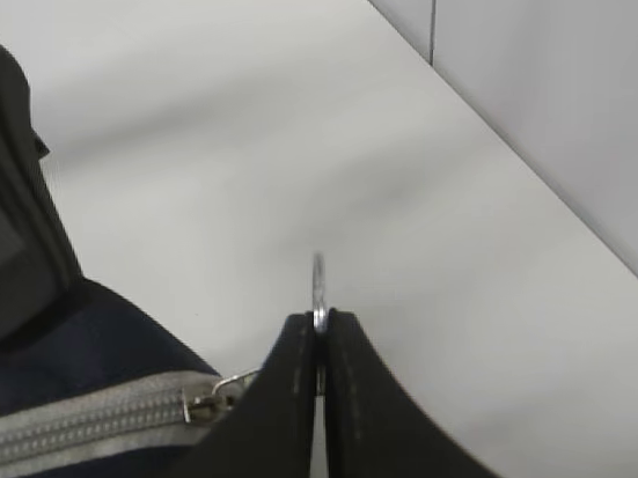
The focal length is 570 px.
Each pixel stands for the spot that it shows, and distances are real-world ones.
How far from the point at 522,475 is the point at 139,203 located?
11.49 inches

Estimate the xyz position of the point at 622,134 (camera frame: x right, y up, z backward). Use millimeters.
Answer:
(156, 54, -292)

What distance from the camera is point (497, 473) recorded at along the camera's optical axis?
271mm

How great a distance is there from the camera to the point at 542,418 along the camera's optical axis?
0.924 feet

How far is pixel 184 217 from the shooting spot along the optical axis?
38.8 centimetres

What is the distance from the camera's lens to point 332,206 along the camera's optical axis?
1.229 ft

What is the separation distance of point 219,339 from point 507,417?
6.38 inches

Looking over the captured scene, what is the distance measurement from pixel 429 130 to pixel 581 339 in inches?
6.86

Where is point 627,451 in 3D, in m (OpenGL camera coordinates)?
(0.144, -0.100, -0.268)

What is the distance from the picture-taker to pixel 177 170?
0.41 m

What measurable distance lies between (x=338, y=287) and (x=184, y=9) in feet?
1.09

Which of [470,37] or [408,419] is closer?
[408,419]

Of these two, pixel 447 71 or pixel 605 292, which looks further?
pixel 447 71

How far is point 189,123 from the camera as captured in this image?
0.44 m

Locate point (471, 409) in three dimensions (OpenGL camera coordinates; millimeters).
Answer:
(77, -86, -289)

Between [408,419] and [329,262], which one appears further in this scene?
[329,262]

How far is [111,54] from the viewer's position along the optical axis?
50.3 centimetres

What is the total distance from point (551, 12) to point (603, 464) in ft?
0.76

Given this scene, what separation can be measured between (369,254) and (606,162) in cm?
14.1

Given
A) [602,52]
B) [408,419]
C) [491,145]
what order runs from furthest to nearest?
[491,145]
[602,52]
[408,419]

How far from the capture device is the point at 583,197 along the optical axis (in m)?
0.34

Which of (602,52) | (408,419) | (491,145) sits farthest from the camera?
(491,145)

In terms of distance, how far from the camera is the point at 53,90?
1.594 ft
